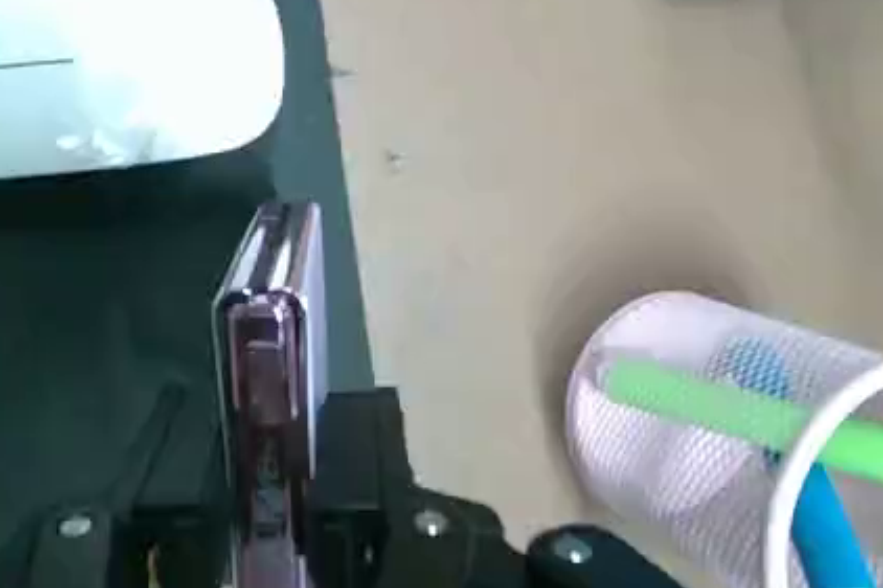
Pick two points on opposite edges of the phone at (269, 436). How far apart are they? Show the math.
Physical span ≈ 1.3 cm
Edge pixels: (223, 437), (313, 436)
Span in pixels = √((313 − 223)² + (437 − 436)²) = 90 px
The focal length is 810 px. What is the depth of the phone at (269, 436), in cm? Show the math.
Depth = focal length × physical span ÷ span in pixels = 810 × 1.3 ÷ 90 = 11.7 cm
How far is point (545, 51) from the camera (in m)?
0.27
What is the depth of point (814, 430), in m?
0.19
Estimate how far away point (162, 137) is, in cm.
21.7
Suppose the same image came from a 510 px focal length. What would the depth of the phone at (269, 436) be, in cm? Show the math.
Depth = focal length × physical span ÷ span in pixels = 510 × 1.3 ÷ 90 = 7.4 cm
